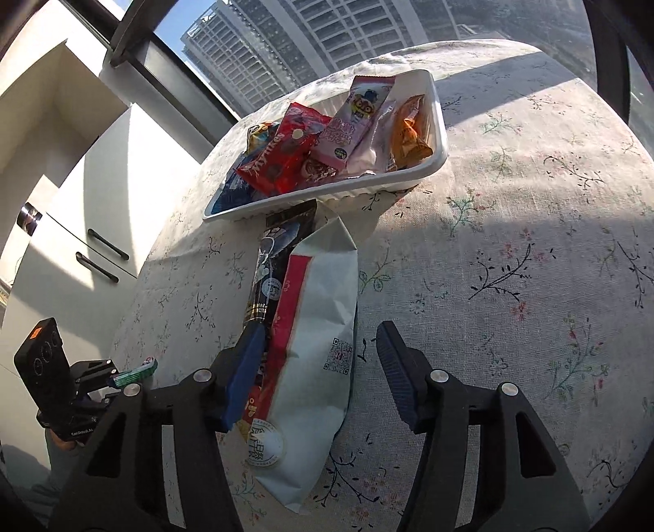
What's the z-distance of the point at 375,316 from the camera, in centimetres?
14
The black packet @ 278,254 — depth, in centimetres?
17
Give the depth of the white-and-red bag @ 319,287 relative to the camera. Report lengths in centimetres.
13
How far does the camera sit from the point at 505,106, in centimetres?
16
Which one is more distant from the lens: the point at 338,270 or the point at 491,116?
point at 491,116
